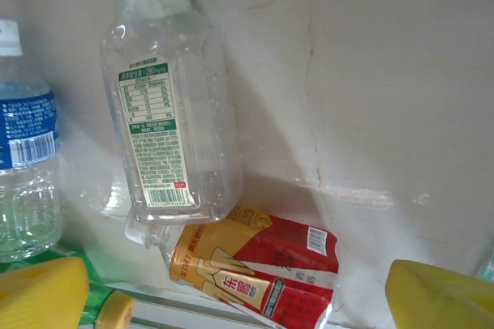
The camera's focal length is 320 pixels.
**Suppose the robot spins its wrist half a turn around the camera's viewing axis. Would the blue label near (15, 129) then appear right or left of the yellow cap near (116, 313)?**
Right.

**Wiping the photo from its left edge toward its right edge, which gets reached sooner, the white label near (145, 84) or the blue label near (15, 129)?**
The blue label.

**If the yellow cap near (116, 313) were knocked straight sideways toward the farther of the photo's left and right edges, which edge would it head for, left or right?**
Right.

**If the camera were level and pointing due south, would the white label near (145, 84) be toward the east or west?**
East.

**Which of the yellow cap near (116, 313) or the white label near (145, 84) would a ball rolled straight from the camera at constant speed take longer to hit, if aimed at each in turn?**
The yellow cap.

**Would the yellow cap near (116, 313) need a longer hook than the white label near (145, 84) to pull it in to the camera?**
Yes.

